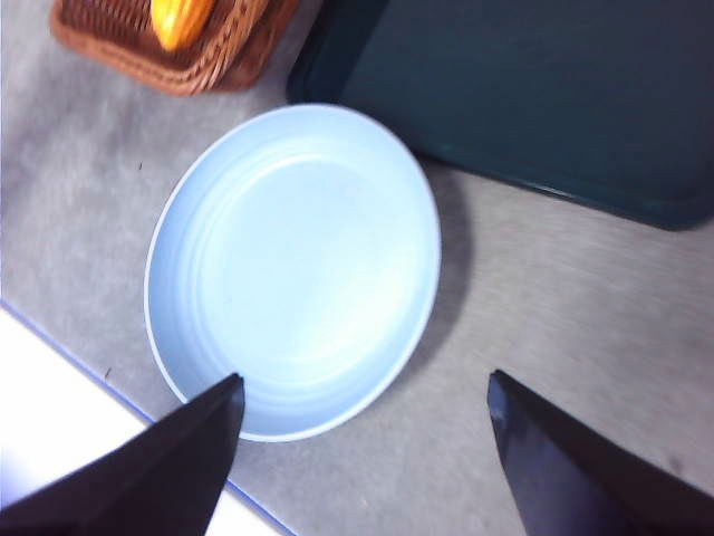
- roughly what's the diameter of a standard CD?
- about 12 cm
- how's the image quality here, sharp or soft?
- a bit soft and grainy
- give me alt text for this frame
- Gripper fingers over a grey surface with an empty light blue dish, a dark tray and part of a woven basket.
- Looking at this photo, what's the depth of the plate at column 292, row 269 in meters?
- The camera's distance to the plate at column 292, row 269 comes out to 0.316 meters.
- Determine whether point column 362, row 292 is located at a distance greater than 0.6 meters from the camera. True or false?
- false
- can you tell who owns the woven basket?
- No, nothing in the photo shows who owns it.
